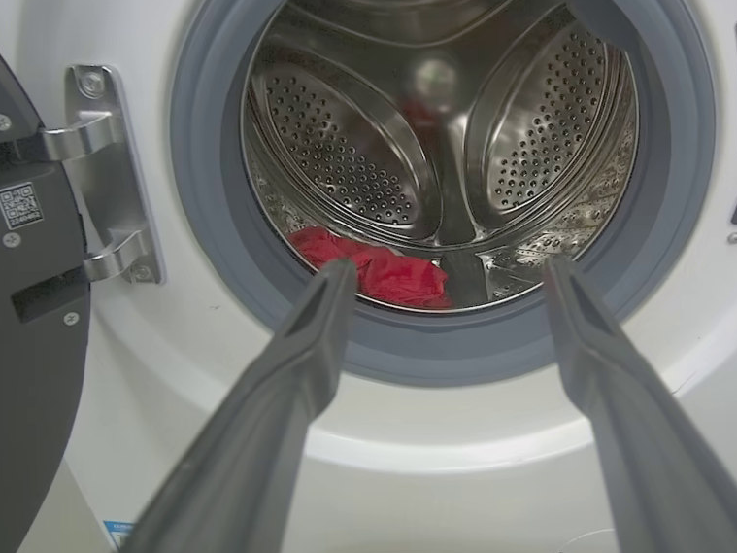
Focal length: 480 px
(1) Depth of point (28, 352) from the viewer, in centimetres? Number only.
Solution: 29.6
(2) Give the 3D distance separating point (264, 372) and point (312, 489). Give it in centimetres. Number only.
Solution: 40.7
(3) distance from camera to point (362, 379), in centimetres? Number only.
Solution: 40.5
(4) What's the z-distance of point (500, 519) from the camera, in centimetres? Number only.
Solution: 46.2
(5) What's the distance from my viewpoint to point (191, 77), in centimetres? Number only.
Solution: 28.6
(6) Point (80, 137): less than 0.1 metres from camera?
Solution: nope
